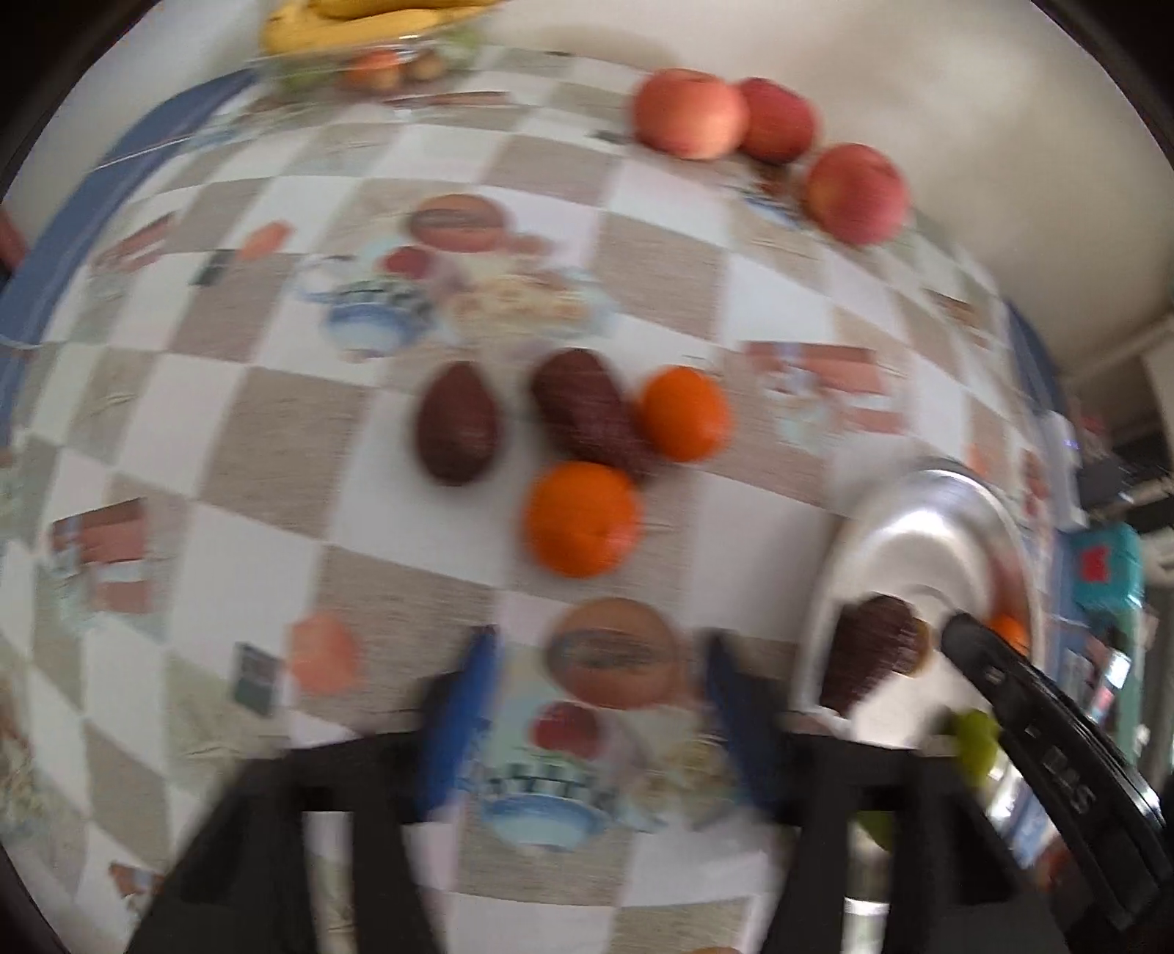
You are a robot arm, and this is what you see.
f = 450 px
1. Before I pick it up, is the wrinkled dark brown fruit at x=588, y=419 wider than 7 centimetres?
Nope
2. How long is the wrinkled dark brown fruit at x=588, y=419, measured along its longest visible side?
Looks like 4.3 centimetres.
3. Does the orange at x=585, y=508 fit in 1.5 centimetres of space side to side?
Nope
